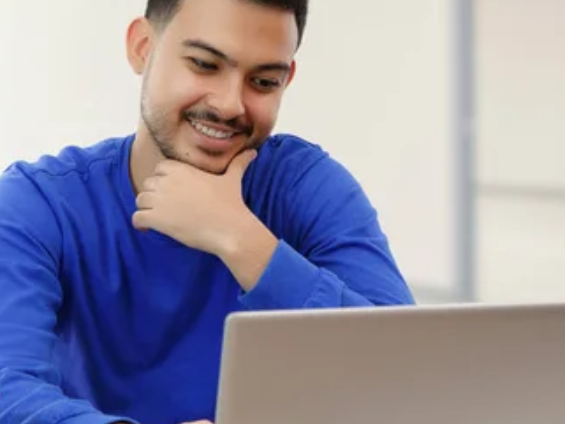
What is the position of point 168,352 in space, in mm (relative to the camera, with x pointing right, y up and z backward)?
(-139, -171, -1665)

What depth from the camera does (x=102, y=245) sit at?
164 centimetres

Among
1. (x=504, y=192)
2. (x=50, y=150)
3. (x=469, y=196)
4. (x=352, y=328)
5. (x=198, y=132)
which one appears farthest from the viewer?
(x=504, y=192)

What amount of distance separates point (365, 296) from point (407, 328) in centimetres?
60

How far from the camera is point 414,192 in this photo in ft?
23.3

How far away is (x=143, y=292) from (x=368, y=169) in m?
5.75

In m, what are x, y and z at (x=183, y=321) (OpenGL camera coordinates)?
(-0.12, -0.13, -1.65)

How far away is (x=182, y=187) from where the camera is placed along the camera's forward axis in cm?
154

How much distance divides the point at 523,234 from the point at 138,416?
28.0ft

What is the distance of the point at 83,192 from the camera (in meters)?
1.64

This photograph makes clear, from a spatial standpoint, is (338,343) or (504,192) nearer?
(338,343)

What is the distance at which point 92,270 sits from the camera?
1636 millimetres

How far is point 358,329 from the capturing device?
1.01 m

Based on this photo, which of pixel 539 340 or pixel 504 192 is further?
pixel 504 192

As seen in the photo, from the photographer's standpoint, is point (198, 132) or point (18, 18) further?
point (18, 18)

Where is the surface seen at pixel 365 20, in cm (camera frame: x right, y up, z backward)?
(43, 100, -721)

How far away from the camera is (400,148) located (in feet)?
23.5

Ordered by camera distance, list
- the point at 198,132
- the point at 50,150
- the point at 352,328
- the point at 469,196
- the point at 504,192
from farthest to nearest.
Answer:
the point at 504,192, the point at 50,150, the point at 469,196, the point at 198,132, the point at 352,328

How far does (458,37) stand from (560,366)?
19.3 ft

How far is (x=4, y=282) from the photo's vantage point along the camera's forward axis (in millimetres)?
1502

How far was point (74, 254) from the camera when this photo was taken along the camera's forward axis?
1621 millimetres

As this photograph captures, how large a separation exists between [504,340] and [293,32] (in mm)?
625

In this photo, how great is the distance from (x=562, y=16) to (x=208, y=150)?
12.1 m
